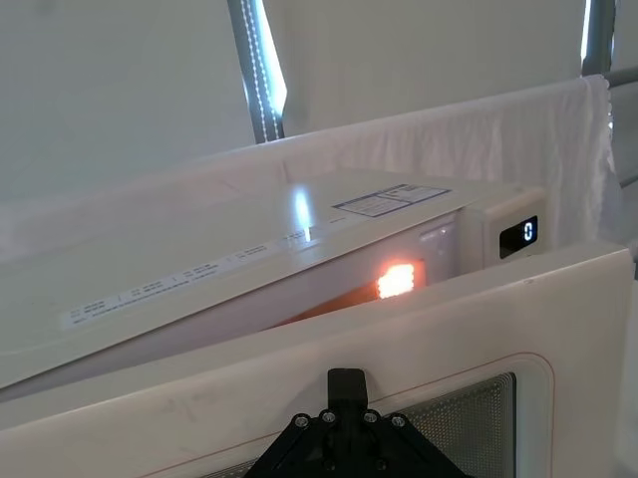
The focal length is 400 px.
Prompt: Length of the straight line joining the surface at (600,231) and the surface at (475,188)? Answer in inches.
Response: 41.7 in.

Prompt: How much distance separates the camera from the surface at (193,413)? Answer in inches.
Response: 6.3 in.

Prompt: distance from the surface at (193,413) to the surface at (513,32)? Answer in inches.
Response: 54.9 in.

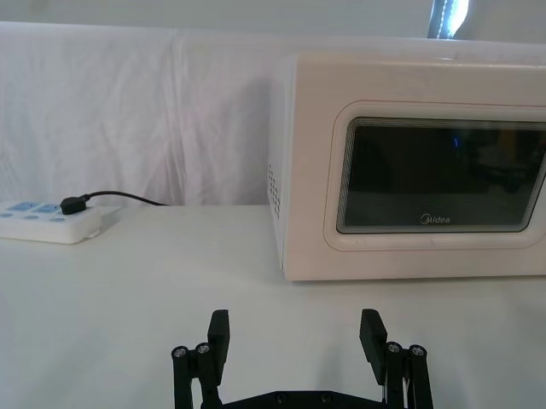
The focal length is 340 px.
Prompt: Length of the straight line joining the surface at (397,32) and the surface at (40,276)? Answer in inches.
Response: 35.1 in.

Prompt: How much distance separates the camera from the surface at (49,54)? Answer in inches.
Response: 22.5 in.

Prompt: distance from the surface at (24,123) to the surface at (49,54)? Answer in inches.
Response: 5.2 in.

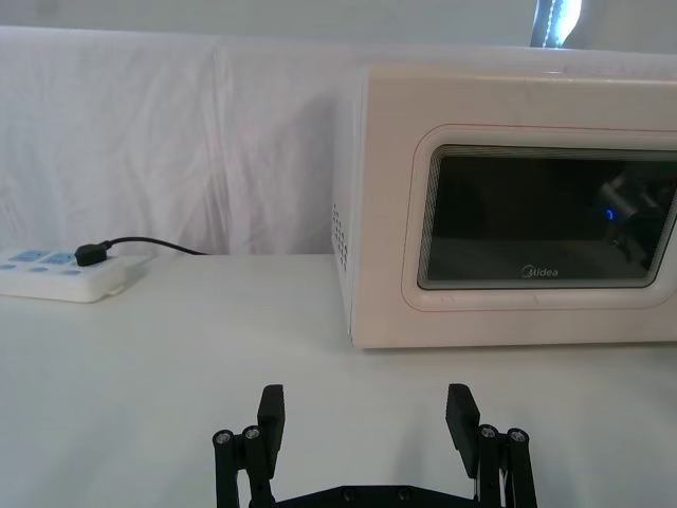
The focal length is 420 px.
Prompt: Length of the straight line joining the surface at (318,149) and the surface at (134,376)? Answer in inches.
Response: 16.3 in.

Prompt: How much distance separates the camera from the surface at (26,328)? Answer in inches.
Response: 16.6 in.

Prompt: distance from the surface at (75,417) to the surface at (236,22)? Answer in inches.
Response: 27.7 in.

